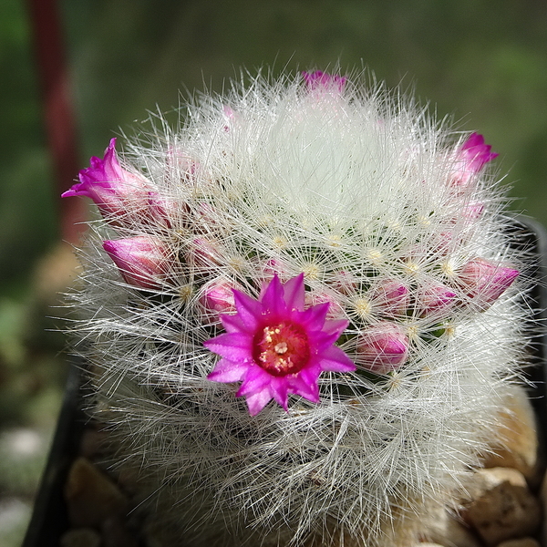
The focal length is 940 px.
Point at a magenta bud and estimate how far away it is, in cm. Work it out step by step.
Location: (118, 190)
Opposite edges: (82, 170), (168, 222)
Apparent size = sqrt((168 - 82)**2 + (222 - 170)**2) = 100 px
Real size ~ 1.2 cm
Depth = focal length * real size / apparent size = 940 * 1.2 / 100 = 11.3 cm
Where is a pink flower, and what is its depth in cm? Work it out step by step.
Location: (277, 345)
Opposite edges: (208, 377), (346, 321)
Apparent size = sqrt((346 - 208)**2 + (377 - 321)**2) = 149 px
Real size ~ 1.5 cm
Depth = focal length * real size / apparent size = 940 * 1.5 / 149 = 9.5 cm
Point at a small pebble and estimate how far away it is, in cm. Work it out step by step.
Location: (501, 506)
Opposite edges: (477, 471), (522, 536)
Apparent size = sqrt((522 - 477)**2 + (536 - 471)**2) = 79 px
Real size ~ 1.1 cm
Depth = focal length * real size / apparent size = 940 * 1.1 / 79 = 13.1 cm
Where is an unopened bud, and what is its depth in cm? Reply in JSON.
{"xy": [139, 260], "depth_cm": 10.6}
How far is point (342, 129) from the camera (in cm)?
11.7
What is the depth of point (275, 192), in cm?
10.9
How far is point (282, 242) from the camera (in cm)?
10.6
